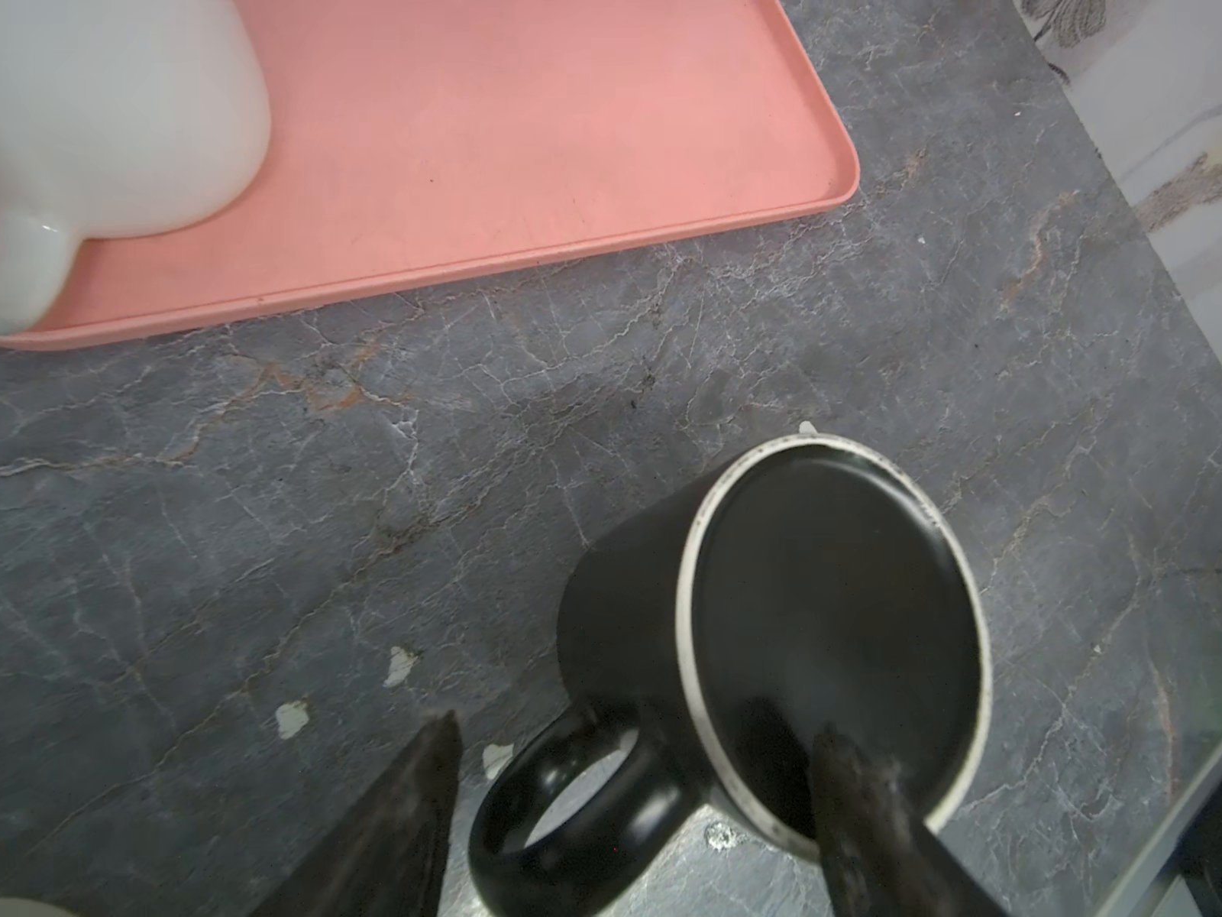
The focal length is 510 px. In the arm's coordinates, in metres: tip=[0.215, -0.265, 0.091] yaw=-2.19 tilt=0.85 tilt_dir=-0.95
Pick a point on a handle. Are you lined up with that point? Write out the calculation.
Handle: pixel (562, 876)
Spot straight below the gripper: (584, 725)
Gap right in the picture ≈ -0.010 m
Gap up in the picture ≈ -0.019 m
Picture right, in the arm's axes = (cos(yaw), sin(yaw)) = (cos(-2.19), sin(-2.19)) = (-0.580, -0.814)
Picture up, in the arm's axes = (-sin(yaw), cos(yaw)) = (0.814, -0.580)
Move = gap right × picture right + gap up × picture up = -0.010 × (-0.580, -0.814) + (-0.019) × (0.814, -0.580) = (-0.010, 0.019) m
New position = tip + move = (0.215, -0.265) + (-0.010, 0.019) = (0.205, -0.246) m
Distance to move = √((-0.010)² + 0.019²) = 0.021 m
Lined up (within 0.02 m)? 0.021 ≥ 0.02, so no
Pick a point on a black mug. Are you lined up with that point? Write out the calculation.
Black mug: pixel (771, 609)
Spot straight below the gripper: (584, 725)
Gap right in the picture ≈ 0.028 m
Gap up in the picture ≈ 0.023 m
Picture right, in the arm's axes = (cos(yaw), sin(yaw)) = (cos(-2.19), sin(-2.19)) = (-0.580, -0.814)
Picture up, in the arm's axes = (-sin(yaw), cos(yaw)) = (0.814, -0.580)
Move = gap right × picture right + gap up × picture up = 0.028 × (-0.580, -0.814) + 0.023 × (0.814, -0.580) = (0.002, -0.036) m
New position = tip + move = (0.215, -0.265) + (0.002, -0.036) = (0.217, -0.301) m
Distance to move = √(0.002² + (-0.036)²) = 0.036 m
Lined up (within 0.02 m)? 0.036 ≥ 0.02, so no
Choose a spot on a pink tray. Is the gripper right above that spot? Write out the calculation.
Pink tray: pixel (501, 135)
Spot straight below the gripper: (584, 725)
Gap right in the picture ≈ -0.028 m
Gap up in the picture ≈ 0.213 m
Picture right, in the arm's axes = (cos(yaw), sin(yaw)) = (cos(-2.19), sin(-2.19)) = (-0.580, -0.814)
Picture up, in the arm's axes = (-sin(yaw), cos(yaw)) = (0.814, -0.580)
Move = gap right × picture right + gap up × picture up = -0.028 × (-0.580, -0.814) + 0.213 × (0.814, -0.580) = (0.190, -0.101) m
New position = tip + move = (0.215, -0.265) + (0.190, -0.101) = (0.405, -0.366) m
Distance to move = √(0.190² + (-0.101)²) = 0.215 m
Lined up (within 0.02 m)? 0.215 ≥ 0.02, so no
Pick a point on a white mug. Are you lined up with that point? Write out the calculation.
White mug: pixel (83, 116)
Spot straight below the gripper: (584, 725)
Gap right in the picture ≈ -0.128 m
Gap up in the picture ≈ 0.132 m
Picture right, in the arm's axes = (cos(yaw), sin(yaw)) = (cos(-2.19), sin(-2.19)) = (-0.580, -0.814)
Picture up, in the arm's axes = (-sin(yaw), cos(yaw)) = (0.814, -0.580)
Move = gap right × picture right + gap up × picture up = -0.128 × (-0.580, -0.814) + 0.132 × (0.814, -0.580) = (0.182, 0.028) m
New position = tip + move = (0.215, -0.265) + (0.182, 0.028) = (0.397, -0.237) m
Distance to move = √(0.182² + 0.028²) = 0.184 m
Lined up (within 0.02 m)? 0.184 ≥ 0.02, so no
